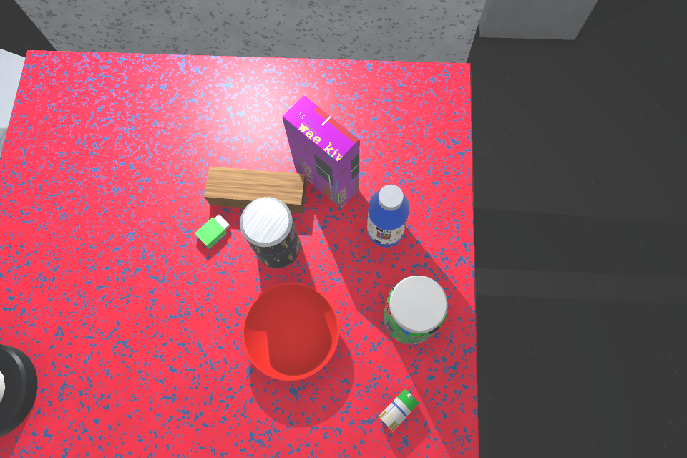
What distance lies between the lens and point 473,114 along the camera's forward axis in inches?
73.19

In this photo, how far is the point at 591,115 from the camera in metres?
1.849

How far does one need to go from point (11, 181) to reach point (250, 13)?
17.90 inches

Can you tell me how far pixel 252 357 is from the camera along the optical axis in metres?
0.748

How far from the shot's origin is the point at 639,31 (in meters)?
1.941

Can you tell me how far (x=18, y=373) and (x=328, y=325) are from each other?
0.412 metres

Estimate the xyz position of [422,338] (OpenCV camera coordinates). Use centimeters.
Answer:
(9.9, 13.6, 70.8)

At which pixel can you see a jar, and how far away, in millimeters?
(415, 309), 680 millimeters

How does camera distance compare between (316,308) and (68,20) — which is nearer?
(316,308)

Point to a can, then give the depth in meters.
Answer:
[270, 232], 0.705 meters

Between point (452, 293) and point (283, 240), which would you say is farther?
point (452, 293)

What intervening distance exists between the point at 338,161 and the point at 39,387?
0.513 m

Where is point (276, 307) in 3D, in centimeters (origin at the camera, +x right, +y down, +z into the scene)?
(-9.3, 10.9, 79.1)

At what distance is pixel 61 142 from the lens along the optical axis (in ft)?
2.904

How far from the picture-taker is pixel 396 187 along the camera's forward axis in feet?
2.304

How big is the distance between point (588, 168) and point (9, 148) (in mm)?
1583

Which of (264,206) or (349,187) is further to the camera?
(349,187)

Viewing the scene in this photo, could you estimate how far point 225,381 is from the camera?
0.771 metres

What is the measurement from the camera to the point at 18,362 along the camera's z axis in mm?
751
